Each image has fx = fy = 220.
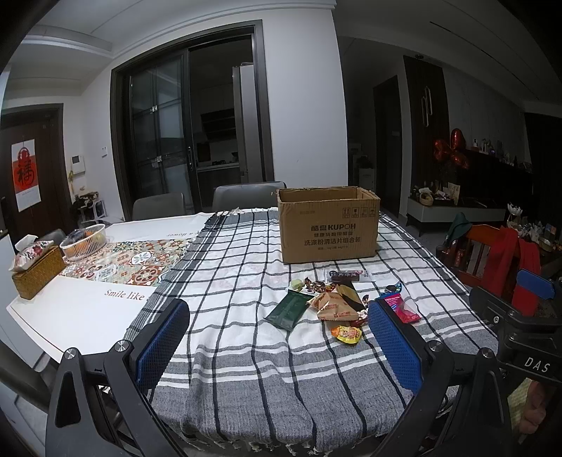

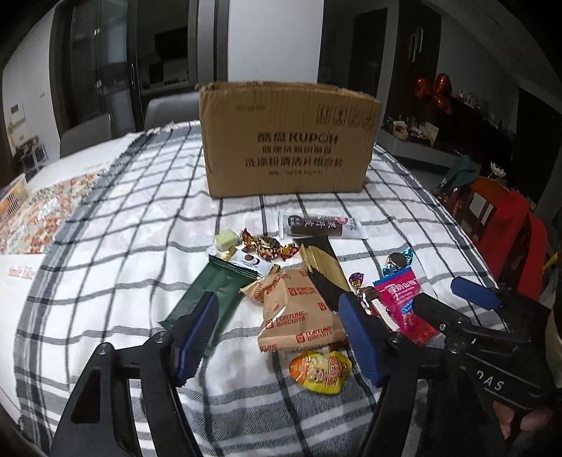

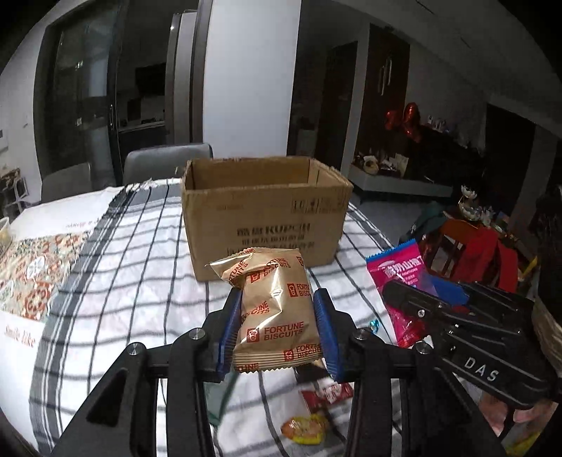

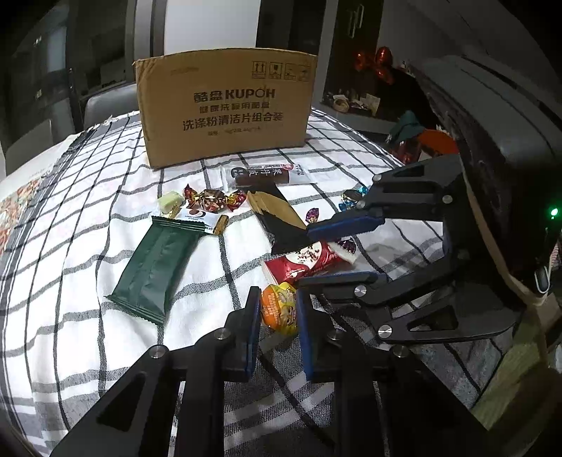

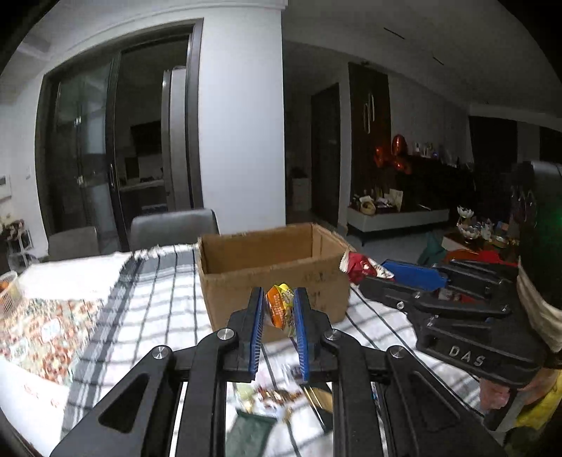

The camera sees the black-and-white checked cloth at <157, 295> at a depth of 0.453m.
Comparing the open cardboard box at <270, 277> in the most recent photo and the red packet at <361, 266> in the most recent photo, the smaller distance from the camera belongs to the red packet.
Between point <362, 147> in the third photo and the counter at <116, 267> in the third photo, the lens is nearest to the counter at <116, 267> in the third photo.
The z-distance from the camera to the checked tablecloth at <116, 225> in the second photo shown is 0.250m.
